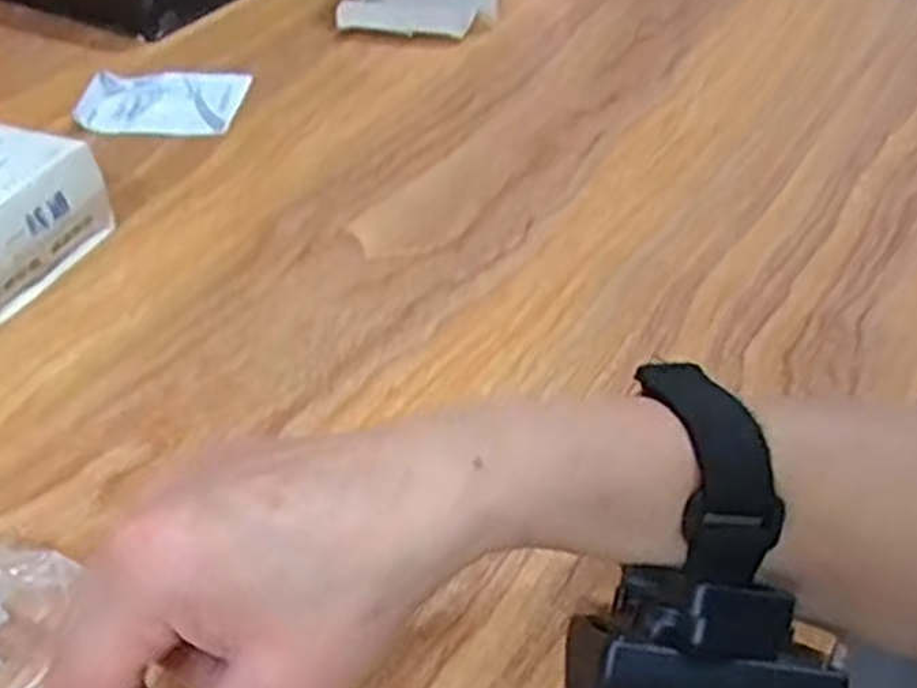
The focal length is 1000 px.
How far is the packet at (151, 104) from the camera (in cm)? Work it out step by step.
Endpoints: (76, 104), (243, 104)
Physical size: about 9.6 cm
Apparent size = 243 - 76 = 167 px
Distance = focal length * physical size / apparent size = 1000 * 9.6 / 167 = 57.5 cm
